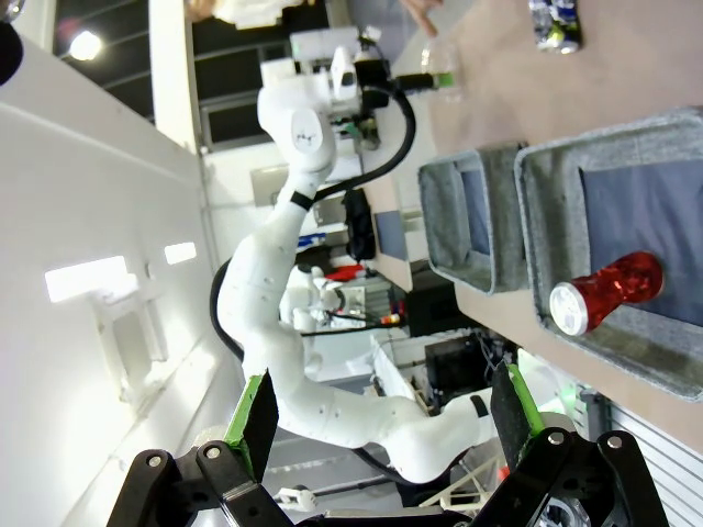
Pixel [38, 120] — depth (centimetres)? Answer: Approximately 171.8 centimetres.
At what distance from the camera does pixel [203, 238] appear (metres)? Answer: Approximately 5.175 metres.
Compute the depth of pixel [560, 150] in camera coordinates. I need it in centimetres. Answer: Approximately 41.0 centimetres.
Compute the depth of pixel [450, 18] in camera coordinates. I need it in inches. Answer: Approximately 90.0 inches.
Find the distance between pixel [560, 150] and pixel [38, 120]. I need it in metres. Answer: Approximately 2.545 metres.
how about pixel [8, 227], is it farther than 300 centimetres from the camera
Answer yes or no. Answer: No.
